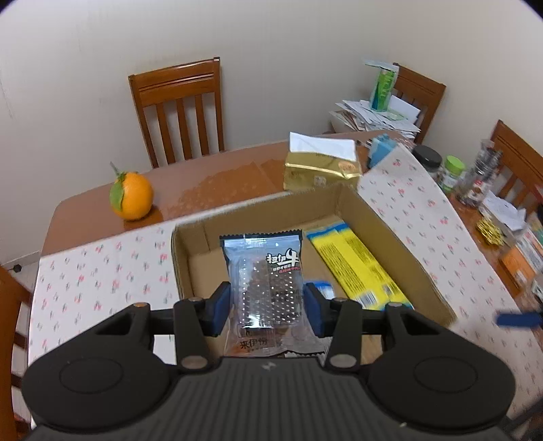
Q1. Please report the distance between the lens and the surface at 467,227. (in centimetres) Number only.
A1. 40

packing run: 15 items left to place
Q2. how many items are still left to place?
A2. There are 15 items left to place.

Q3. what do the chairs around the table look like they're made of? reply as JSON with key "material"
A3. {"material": "wood"}

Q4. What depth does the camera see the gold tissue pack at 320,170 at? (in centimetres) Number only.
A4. 41

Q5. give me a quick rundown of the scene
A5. A black gripper is holding a clear plastic packet with dark contents over an open box on a table with a patterned cloth. Other items sit around the box, including an orange fruit and a gold pack, with papers at the far corner. Wooden chairs stand around the table against a pale wall.

